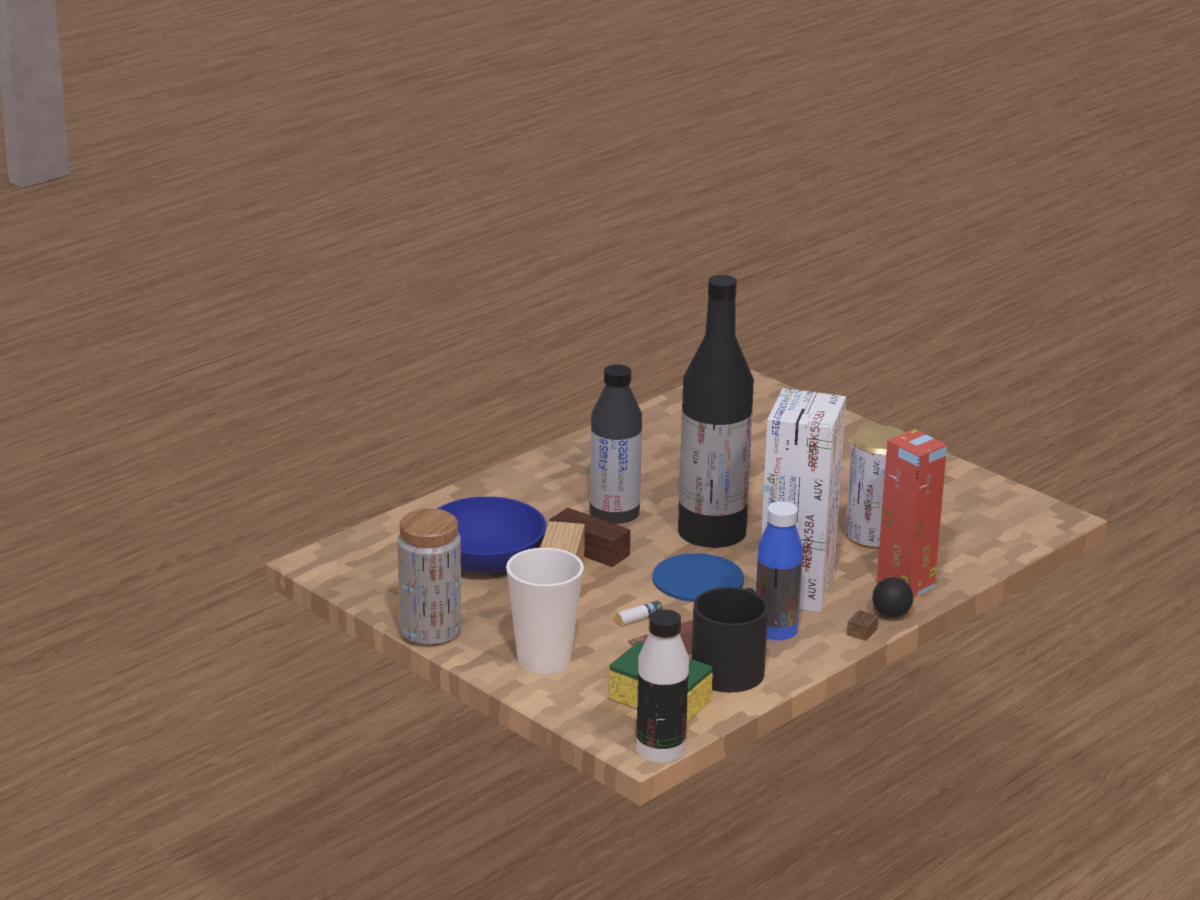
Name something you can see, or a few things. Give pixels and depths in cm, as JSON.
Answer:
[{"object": "jar", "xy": [429, 577], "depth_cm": 258.1}, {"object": "bottle", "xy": [716, 429], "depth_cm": 275.0}]

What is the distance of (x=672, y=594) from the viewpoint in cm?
271.7

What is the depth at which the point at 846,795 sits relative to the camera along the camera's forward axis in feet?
12.14

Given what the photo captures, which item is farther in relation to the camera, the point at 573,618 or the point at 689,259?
the point at 689,259

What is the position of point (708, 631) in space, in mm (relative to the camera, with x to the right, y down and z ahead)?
(106, 178, 2532)

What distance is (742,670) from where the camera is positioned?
8.351 ft

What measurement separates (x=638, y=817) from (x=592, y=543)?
0.96m

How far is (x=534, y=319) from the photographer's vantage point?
203.16 inches

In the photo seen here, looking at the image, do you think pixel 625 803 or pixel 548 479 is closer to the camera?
pixel 548 479

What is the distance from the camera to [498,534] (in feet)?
9.23

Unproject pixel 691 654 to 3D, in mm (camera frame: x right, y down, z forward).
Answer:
(91, 204, 2579)

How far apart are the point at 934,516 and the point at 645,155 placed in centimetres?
339.1

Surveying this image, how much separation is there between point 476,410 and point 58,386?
0.79 m

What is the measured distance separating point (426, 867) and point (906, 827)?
0.68 meters

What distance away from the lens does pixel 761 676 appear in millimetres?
2570

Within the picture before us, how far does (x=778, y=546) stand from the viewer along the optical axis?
2599 millimetres

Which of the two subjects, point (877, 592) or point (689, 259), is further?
point (689, 259)

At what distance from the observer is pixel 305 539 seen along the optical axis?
4.34 m
